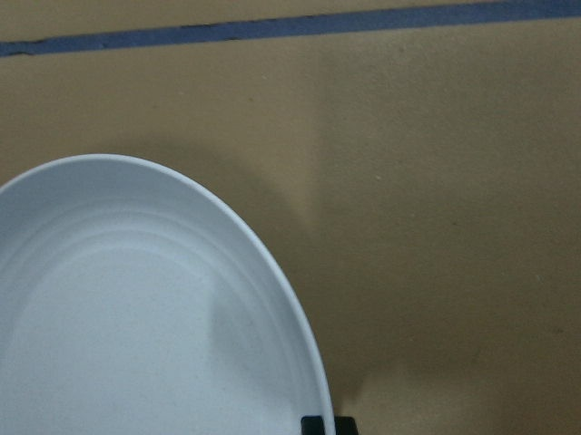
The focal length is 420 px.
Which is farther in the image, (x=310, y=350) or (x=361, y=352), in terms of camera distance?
(x=361, y=352)

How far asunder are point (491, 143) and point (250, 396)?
155 mm

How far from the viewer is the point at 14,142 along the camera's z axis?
25.1 cm

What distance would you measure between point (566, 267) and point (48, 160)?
272mm

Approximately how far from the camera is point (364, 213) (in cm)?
19.7

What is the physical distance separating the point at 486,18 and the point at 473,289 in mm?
124

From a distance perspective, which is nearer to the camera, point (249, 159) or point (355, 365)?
point (355, 365)

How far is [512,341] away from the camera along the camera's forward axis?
0.178 meters

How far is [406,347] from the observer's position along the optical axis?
187 millimetres

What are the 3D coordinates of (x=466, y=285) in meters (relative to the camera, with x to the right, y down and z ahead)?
(0.077, 0.030, 0.184)

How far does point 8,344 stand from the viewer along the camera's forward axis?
0.221 metres

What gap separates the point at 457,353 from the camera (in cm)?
18.2

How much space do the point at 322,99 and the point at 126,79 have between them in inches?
4.43

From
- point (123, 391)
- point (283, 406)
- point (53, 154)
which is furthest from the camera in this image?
point (53, 154)

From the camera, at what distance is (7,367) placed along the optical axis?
8.67 inches

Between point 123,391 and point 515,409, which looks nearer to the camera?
point 515,409

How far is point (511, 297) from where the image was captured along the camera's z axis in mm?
180

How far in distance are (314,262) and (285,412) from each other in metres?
0.066

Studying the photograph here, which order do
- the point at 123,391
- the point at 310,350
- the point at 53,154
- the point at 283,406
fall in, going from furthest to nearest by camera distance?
1. the point at 53,154
2. the point at 123,391
3. the point at 283,406
4. the point at 310,350

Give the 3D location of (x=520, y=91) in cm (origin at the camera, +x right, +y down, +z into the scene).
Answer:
(10.2, -5.6, 18.7)

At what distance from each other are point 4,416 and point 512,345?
0.251m

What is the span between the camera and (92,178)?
193 mm

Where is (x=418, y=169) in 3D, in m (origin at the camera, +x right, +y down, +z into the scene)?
(0.058, -0.022, 0.194)
